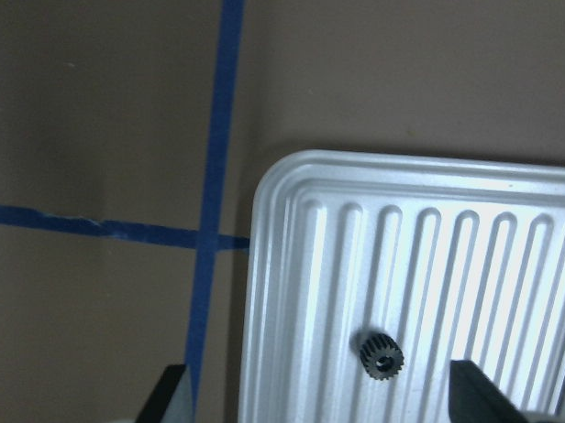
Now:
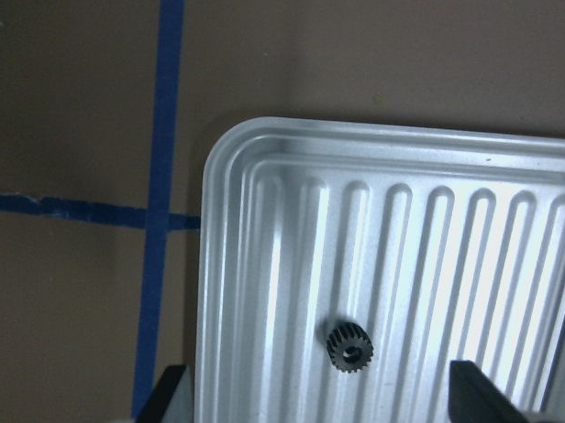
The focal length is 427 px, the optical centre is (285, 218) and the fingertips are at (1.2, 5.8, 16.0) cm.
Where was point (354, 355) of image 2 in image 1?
[386, 364]
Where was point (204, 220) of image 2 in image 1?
[252, 239]
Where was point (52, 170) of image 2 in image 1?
[113, 196]
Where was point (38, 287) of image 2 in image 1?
[96, 302]
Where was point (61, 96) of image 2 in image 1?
[125, 129]
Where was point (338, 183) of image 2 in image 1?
[374, 207]
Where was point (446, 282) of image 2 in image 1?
[470, 296]
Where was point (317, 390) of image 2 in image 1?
[350, 396]
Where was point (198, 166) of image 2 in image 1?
[246, 192]
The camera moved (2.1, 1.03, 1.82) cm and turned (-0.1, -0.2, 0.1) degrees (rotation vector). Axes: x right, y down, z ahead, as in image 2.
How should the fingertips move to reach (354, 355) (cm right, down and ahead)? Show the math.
Same point in image 1: (386, 364)
Lens distortion: small
Corrected for the turn = (386, 364) rotated by (0.1, 0.2, -0.1) degrees = (388, 363)
Parallax in x = 388 - 354 = 34 px
Pixels from centre = 388 - 285 = 103 px
Depth = (focal length · move right - pixels from centre · move ahead) / parallax = (427 · 2.1 - 103 · 1.82) / 34 = (896.7 - 187.46) / 34 = 709.24 / 34 = 20.9 cm
Right of the camera = (x - centre x) · depth / focal length = (354 - 285) · 20.9 / 427 = 3.4 cm
Down from the camera = (y - centre y) · depth / focal length = (355 - 218) · 20.9 / 427 = 6.7 cm
From the fingertips = (right, down, depth) - fingertips = (3.4, 6.7, 20.9) - (1.2, 5.8, 16.0) = (2.2, 0.9, 4.9) cm
Between the fingers? no
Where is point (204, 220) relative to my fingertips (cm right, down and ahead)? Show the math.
Same point in image 1: (252, 239)
Lens distortion: small
Corrected for the turn = (252, 239) rotated by (0.1, 0.2, -0.1) degrees = (254, 238)
Parallax in x = 254 - 204 = 50 px
Pixels from centre = 254 - 285 = -31 px
Depth = (focal length · move right - pixels from centre · move ahead) / parallax = (427 · 2.1 - (-31) · 1.82) / 50 = (896.7 - (-56.42)) / 50 = 953.12 / 50 = 19.1 cm
Right of the camera = (x - centre x) · depth / focal length = (204 - 285) · 19.1 / 427 = -3.6 cm
Down from the camera = (y - centre y) · depth / focal length = (220 - 218) · 19.1 / 427 = 0.1 cm
From the fingertips = (right, down, depth) - fingertips = (-3.6, 0.1, 19.1) - (1.2, 5.8, 16.0) = (-4.8, -5.7, 3.1) cm
Between the fingers? no
